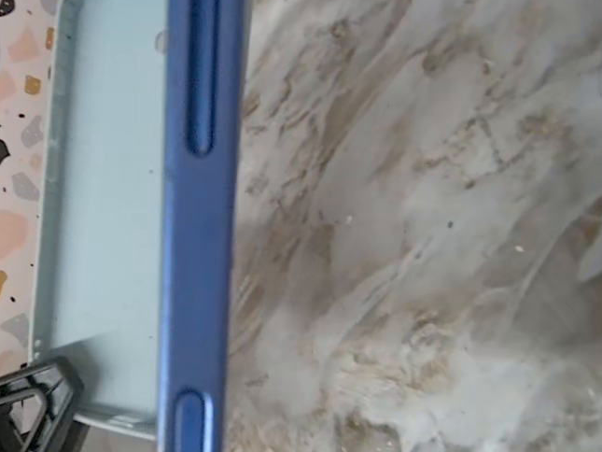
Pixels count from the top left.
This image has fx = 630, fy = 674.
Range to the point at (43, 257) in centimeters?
22.1
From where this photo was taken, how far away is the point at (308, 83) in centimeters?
30.3
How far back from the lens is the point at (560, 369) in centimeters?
18.3
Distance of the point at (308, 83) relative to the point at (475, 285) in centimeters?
13.2
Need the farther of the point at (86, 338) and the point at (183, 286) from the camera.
point at (86, 338)
